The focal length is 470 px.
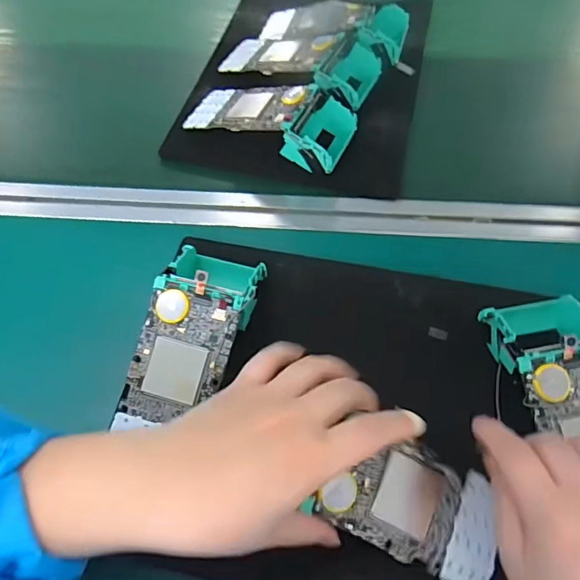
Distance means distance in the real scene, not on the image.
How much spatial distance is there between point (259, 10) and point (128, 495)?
1.925ft

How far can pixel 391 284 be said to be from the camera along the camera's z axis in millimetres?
400

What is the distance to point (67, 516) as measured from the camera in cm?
21.4

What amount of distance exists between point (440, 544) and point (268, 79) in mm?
458

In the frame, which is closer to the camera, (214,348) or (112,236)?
(214,348)

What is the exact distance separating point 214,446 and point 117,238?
3.529 feet

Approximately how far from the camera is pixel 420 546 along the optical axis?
28.1 cm

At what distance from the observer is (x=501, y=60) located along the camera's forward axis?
41.43 inches

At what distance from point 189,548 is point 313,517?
0.250ft

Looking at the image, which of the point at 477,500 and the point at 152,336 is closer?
the point at 477,500

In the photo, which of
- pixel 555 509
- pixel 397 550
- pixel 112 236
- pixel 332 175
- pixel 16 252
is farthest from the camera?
pixel 112 236

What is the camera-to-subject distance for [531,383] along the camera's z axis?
311 mm

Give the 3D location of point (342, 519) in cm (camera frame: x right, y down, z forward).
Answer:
(3.0, 13.4, 27.0)

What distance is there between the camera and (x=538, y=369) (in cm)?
31.4

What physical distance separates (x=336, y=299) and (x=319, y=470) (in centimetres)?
17.0

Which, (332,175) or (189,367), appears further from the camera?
(332,175)

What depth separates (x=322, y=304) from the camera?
376 millimetres

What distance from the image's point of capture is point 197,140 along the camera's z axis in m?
0.485

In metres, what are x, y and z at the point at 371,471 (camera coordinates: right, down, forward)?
(0.049, 0.111, 0.284)

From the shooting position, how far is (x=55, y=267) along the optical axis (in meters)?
1.111

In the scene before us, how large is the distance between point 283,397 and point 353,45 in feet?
1.341

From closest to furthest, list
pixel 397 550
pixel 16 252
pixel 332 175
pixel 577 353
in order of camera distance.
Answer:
1. pixel 397 550
2. pixel 577 353
3. pixel 332 175
4. pixel 16 252

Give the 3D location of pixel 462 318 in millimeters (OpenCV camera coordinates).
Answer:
(138, 23, 372)
